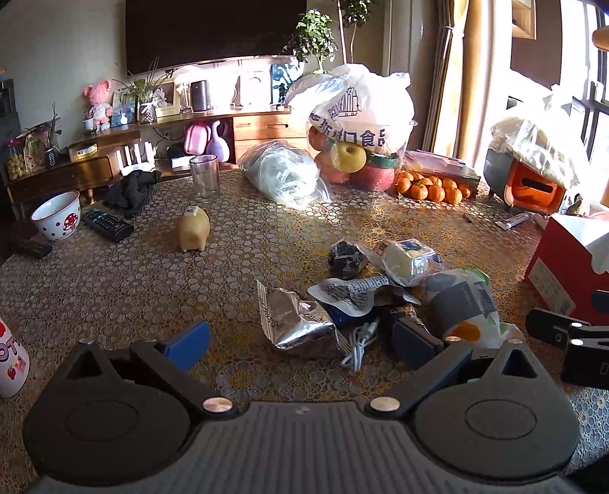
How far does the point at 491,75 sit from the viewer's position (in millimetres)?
1088

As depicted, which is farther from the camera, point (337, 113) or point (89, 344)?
point (337, 113)

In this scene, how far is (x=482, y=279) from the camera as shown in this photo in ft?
0.865

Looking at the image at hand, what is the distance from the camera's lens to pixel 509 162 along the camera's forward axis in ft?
1.496

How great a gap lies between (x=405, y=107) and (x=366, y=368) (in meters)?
0.454

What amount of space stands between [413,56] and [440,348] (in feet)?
5.703

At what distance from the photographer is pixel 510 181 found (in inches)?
18.71

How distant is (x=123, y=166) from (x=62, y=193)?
1.847ft

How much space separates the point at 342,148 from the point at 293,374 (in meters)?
0.393

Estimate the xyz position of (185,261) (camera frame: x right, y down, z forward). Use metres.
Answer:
(-0.155, 0.012, 0.362)

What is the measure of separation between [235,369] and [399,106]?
480 millimetres

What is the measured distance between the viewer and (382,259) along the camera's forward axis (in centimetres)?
30.2

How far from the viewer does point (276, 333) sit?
0.211 m

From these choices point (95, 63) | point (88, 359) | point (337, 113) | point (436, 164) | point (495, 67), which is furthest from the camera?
point (95, 63)

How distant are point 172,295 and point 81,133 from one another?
216.6 centimetres

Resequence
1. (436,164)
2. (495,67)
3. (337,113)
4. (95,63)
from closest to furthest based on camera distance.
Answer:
(337,113), (436,164), (495,67), (95,63)

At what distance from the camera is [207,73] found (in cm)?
154.7

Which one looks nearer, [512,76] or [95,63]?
[512,76]

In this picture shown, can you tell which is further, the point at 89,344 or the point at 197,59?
the point at 197,59

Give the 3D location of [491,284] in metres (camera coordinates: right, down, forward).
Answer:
(0.262, 0.043, 0.328)

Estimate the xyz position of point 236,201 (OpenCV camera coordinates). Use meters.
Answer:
(-0.119, -0.094, 0.507)

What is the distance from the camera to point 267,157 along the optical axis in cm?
47.7

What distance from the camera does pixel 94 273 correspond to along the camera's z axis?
33.2 cm
